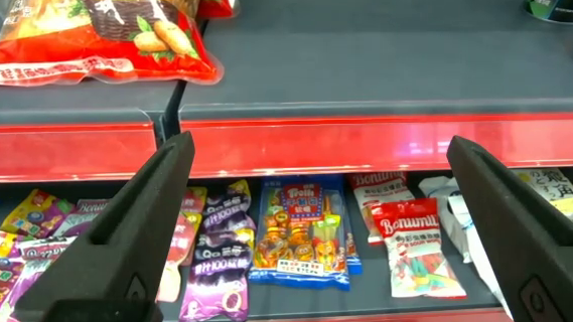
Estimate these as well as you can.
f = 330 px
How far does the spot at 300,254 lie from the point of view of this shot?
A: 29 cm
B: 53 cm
B
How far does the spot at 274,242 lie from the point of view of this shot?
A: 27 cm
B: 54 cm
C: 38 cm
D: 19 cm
B
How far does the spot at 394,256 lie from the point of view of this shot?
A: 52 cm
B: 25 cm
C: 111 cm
A
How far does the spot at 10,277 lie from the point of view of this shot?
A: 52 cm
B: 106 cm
A
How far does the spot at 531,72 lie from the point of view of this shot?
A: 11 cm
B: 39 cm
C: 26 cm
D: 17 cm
C
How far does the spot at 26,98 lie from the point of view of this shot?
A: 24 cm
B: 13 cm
A
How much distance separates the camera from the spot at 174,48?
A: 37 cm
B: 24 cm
B
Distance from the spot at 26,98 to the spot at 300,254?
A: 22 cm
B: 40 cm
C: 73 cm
B
